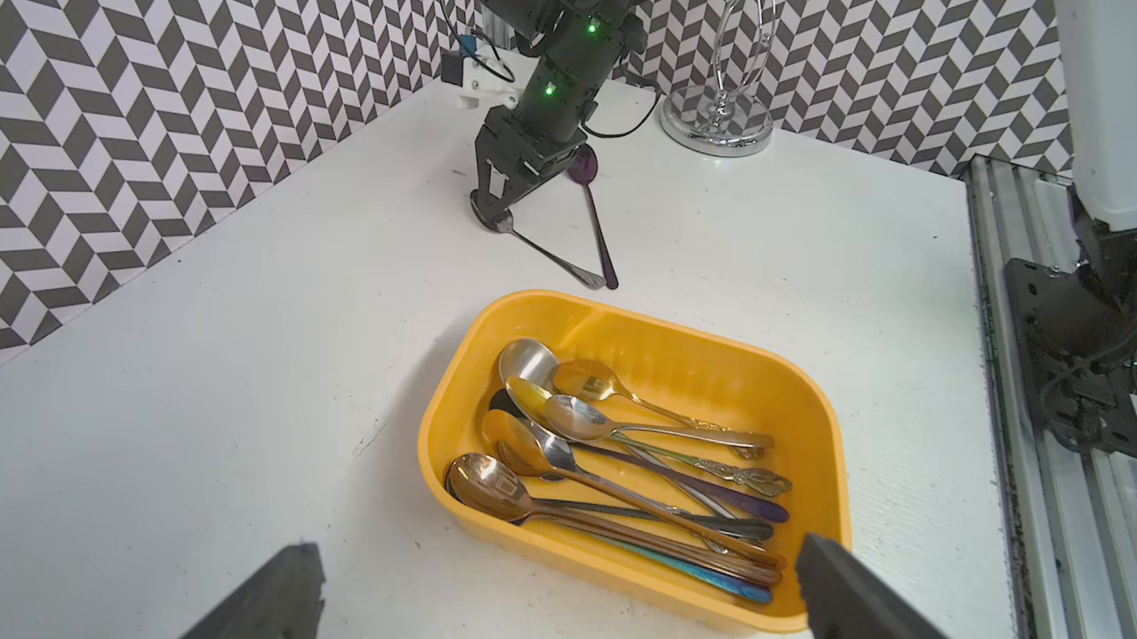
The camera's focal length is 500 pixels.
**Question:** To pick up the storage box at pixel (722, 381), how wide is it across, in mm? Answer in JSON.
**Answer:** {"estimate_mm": 162}

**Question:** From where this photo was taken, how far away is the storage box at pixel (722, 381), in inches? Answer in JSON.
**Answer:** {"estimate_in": 14.0}

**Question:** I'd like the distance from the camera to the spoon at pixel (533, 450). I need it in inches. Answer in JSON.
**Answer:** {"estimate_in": 13.1}

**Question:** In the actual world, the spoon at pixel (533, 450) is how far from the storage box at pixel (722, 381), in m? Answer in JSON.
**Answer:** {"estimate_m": 0.142}

